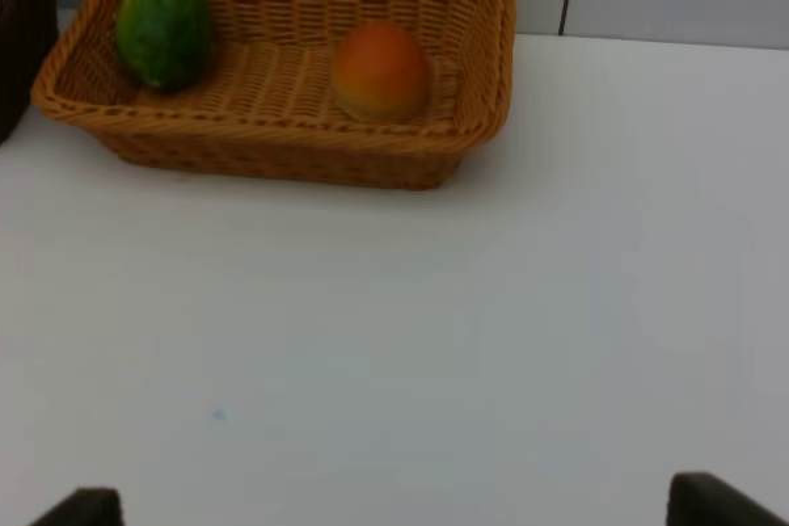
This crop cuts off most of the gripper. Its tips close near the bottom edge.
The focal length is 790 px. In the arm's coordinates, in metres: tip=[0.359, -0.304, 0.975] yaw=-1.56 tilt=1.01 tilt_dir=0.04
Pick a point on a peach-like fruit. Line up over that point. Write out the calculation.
Peach-like fruit: at (379, 71)
Spot straight below the gripper: below the image
Offset right in the image: about -0.006 m
Offset up in the image: about 0.390 m
Image right, in the arm's axes = (cos(yaw), sin(yaw)) = (cos(-1.56), sin(-1.56)) = (0.011, -1.000)
Image up, in the arm's axes = (-sin(yaw), cos(yaw)) = (1.000, 0.011)
Move = offset right * image right + offset up * image up = -0.006 * (0.011, -1.000) + 0.390 * (1.000, 0.011) = (0.390, 0.010) m
New position = tip + move = (0.359, -0.304) + (0.390, 0.010) = (0.749, -0.294) m
Length of the move = sqrt(0.390^2 + 0.010^2) = 0.390 m
Already lined up (within 0.02 m)? 0.390 >= 0.02, so no
